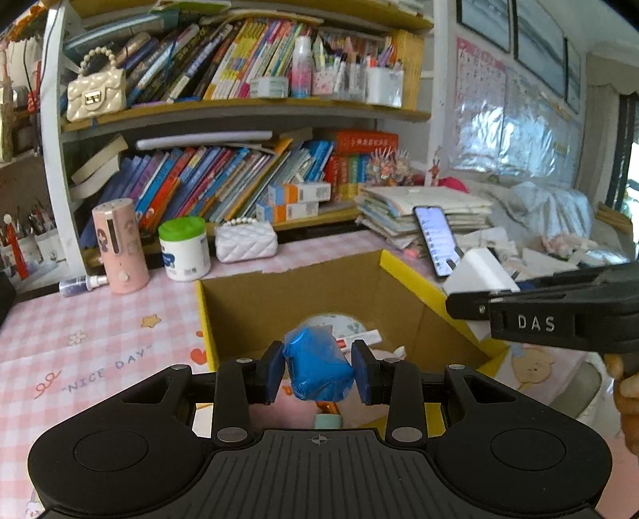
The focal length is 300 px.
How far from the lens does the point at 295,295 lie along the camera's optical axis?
35.6 centimetres

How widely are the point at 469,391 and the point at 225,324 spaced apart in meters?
0.30

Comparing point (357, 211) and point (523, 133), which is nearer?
point (357, 211)

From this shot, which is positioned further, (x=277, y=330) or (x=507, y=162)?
(x=507, y=162)

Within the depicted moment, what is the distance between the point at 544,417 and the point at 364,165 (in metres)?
0.86

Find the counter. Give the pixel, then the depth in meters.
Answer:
(80, 343), 0.345 meters

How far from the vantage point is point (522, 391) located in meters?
0.31

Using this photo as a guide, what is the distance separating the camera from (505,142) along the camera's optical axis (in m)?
1.40

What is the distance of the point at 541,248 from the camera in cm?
129.9

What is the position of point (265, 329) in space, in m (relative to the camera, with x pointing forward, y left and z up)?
(0.362, 0.069, -0.066)

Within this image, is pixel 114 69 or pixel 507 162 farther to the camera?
pixel 507 162

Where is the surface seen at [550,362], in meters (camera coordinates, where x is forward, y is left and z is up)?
(0.348, -0.354, -0.134)

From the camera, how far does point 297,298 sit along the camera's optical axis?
35.9 cm

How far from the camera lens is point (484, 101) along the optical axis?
1176 millimetres

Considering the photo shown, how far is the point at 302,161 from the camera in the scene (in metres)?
0.71

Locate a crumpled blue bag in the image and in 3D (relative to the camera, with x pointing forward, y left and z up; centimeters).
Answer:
(318, 369), at (12.3, 0.1, -4.0)

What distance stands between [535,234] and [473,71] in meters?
0.91

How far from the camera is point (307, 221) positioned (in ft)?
2.32

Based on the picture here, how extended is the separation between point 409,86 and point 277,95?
0.40m
